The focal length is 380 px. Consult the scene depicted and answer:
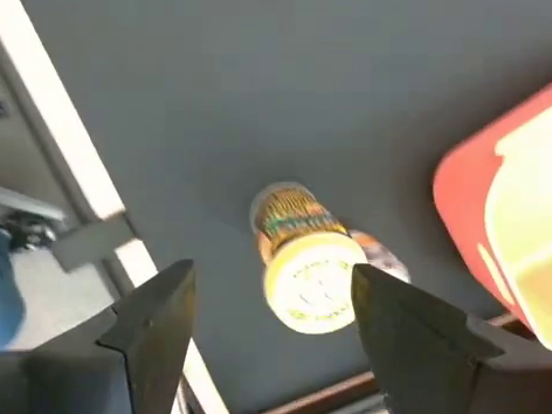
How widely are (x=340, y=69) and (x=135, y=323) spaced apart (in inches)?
9.20

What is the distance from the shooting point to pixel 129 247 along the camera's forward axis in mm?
260

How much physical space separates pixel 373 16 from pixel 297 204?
135 mm

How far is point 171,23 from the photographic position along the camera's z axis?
0.232 meters

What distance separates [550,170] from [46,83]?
0.359m

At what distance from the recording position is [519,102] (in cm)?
28.6

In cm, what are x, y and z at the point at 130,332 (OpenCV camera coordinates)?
(-2.4, 2.1, 6.1)

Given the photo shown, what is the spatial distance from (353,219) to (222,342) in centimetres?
13.8

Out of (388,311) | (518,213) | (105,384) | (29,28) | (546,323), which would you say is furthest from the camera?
(518,213)

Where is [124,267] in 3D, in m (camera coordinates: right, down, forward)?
(-0.109, 0.043, 0.263)

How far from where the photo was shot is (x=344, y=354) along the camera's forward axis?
12.35 inches

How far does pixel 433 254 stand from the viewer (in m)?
0.305

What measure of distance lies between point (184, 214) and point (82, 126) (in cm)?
8.8

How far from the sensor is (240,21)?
0.784 feet

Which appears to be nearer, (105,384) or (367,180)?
(105,384)

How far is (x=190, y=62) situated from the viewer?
0.239 metres

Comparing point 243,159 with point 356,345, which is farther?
point 356,345

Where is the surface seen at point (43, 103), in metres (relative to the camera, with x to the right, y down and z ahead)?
(-0.148, -0.066, 0.228)

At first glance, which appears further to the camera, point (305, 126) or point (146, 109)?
point (305, 126)

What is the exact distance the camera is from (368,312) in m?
0.096

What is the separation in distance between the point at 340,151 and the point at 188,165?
10.6cm

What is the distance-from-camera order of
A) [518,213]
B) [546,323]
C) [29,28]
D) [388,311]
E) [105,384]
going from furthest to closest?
[518,213]
[546,323]
[29,28]
[388,311]
[105,384]

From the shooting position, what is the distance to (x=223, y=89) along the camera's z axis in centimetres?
24.7
